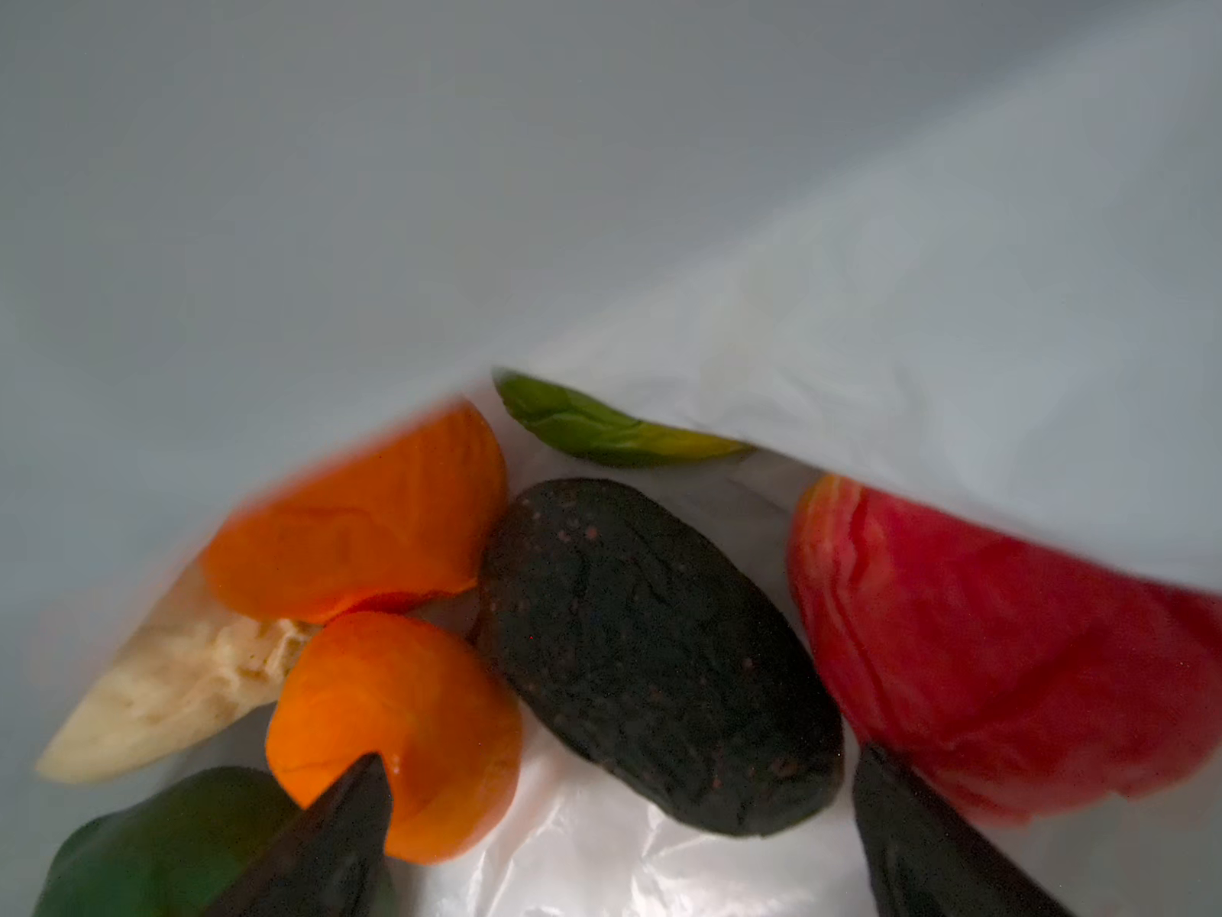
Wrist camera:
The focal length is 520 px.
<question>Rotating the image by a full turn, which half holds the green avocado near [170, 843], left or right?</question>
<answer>left</answer>
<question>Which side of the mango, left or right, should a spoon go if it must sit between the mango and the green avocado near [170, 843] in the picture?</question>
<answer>left</answer>
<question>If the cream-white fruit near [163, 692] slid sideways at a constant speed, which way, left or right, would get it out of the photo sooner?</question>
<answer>left</answer>
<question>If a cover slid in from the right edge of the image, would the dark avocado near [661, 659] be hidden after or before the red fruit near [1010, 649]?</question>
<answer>after</answer>
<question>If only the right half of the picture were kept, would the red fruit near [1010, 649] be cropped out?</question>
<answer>no</answer>
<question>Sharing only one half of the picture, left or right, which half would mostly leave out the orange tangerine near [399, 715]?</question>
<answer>right</answer>
